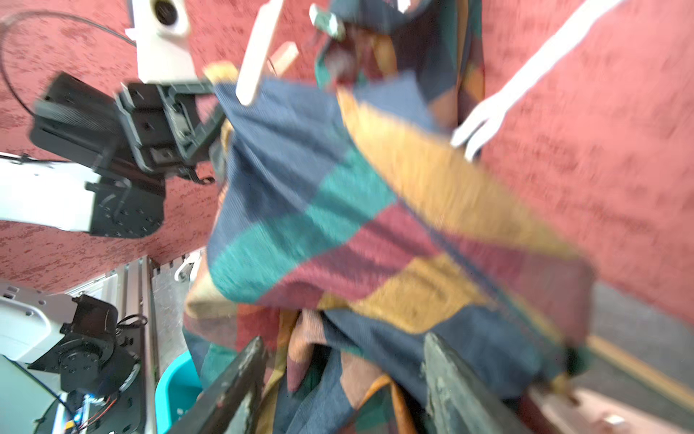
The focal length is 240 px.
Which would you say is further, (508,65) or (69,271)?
(69,271)

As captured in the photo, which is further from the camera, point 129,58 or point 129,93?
point 129,58

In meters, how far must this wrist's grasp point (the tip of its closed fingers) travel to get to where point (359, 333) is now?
0.079

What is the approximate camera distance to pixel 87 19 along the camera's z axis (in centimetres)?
42.6

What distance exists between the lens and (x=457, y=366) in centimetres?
7.4

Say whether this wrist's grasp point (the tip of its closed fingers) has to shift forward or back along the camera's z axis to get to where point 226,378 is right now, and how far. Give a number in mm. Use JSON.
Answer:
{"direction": "back", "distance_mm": 27}

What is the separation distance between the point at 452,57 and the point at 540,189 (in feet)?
0.984

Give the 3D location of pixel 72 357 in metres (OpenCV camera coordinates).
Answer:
(-0.347, 0.174, 0.312)

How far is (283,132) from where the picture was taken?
0.481 ft

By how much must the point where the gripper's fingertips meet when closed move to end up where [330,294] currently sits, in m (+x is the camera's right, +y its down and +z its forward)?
(-0.009, 0.002, 0.071)

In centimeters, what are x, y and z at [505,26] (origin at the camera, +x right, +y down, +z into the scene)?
(29.3, -31.1, 43.5)

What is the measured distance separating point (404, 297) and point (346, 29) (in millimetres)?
301

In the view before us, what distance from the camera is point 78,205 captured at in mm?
247

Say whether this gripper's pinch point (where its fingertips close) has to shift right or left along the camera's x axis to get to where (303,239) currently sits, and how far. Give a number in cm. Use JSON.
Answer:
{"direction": "left", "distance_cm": 2.6}

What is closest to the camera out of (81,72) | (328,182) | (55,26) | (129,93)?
(328,182)

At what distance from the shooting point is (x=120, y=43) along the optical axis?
459 mm

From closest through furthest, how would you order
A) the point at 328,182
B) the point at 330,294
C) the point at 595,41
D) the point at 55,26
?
the point at 328,182 → the point at 330,294 → the point at 595,41 → the point at 55,26

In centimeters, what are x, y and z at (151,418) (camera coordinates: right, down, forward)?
(-28.6, 28.8, 36.2)

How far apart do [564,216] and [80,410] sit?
0.862m

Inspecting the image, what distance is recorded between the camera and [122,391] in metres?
0.384

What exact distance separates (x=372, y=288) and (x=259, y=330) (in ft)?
0.371

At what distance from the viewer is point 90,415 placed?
357 millimetres

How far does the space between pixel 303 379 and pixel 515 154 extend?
544mm

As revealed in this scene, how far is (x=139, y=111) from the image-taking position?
0.641ft

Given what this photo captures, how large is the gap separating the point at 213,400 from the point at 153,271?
2.390ft

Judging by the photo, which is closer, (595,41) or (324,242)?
(324,242)

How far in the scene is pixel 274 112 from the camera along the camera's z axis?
0.482 feet
